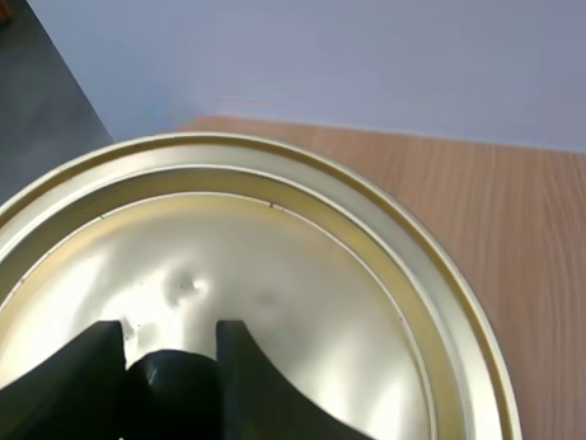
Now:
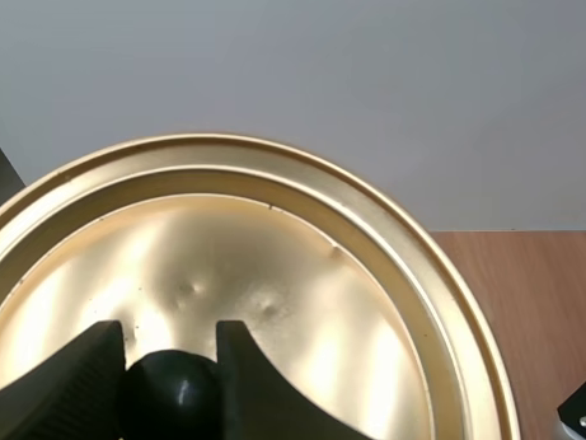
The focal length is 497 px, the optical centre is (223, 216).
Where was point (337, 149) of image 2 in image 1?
[545, 5]
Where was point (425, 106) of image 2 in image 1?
out of view
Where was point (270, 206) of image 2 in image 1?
moved
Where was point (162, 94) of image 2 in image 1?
out of view
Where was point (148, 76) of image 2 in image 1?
out of view
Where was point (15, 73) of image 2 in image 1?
out of view
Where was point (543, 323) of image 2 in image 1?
out of view
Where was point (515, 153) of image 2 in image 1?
out of view
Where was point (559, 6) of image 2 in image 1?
out of view
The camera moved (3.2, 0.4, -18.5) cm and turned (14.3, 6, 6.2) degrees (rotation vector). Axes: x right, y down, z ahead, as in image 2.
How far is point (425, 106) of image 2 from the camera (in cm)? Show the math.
Match in image 1: out of view, so can't triangulate
Depth ≈ 47.4 cm
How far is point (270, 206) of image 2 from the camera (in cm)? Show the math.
Match in image 1: it moved, so can't triangulate
Depth ≈ 17.1 cm
